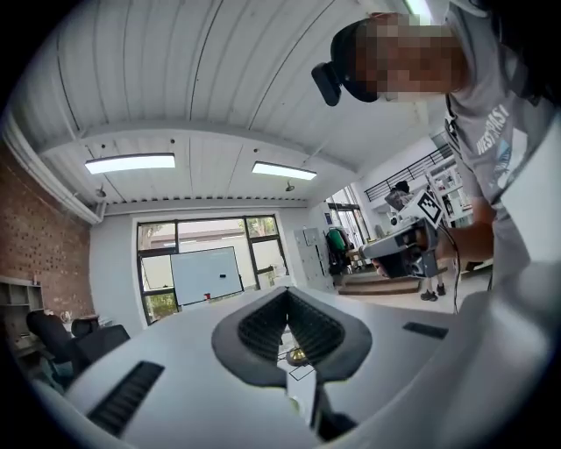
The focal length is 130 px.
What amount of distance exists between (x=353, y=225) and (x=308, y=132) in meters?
5.60

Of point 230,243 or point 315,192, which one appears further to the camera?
point 315,192

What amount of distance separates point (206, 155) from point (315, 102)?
165.8 centimetres

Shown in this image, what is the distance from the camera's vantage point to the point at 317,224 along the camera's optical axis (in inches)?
179.55

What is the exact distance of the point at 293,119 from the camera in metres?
1.49

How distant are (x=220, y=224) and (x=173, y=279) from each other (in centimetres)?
171.4

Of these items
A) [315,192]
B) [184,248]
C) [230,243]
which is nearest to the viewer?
[184,248]

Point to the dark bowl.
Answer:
(297, 356)

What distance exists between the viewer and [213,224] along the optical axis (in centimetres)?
307.9

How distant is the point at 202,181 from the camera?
218.7 centimetres

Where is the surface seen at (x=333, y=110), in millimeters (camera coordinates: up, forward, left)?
(1548, 1417, -702)

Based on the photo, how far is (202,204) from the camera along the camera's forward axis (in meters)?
2.66

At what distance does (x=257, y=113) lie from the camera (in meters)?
1.30

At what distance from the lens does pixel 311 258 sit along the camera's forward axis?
10.747ft

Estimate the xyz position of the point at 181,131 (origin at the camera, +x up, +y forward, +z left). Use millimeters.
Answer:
(964, 1015, 1066)

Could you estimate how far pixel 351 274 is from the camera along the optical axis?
130.95 inches

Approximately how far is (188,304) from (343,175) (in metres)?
4.30
